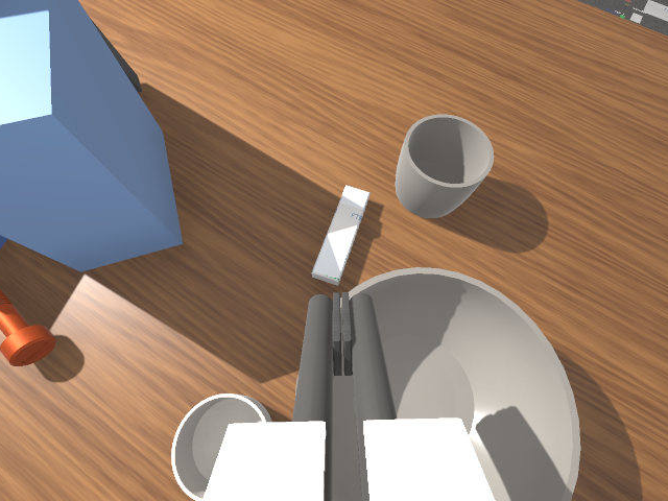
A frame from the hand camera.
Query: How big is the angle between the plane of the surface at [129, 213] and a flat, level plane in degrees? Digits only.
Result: 90
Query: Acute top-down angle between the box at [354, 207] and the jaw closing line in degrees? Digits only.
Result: 70
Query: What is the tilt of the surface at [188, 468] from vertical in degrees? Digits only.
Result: 3
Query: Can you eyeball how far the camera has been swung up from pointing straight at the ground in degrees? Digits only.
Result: 22
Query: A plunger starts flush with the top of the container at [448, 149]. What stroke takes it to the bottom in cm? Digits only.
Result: 3.7
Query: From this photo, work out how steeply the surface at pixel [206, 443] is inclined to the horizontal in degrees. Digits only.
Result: 0
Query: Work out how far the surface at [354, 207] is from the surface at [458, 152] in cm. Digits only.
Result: 7.5
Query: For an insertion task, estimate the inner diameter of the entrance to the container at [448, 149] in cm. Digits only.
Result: 4.5
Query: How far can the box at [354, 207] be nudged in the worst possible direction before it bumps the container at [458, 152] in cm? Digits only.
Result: 1.7
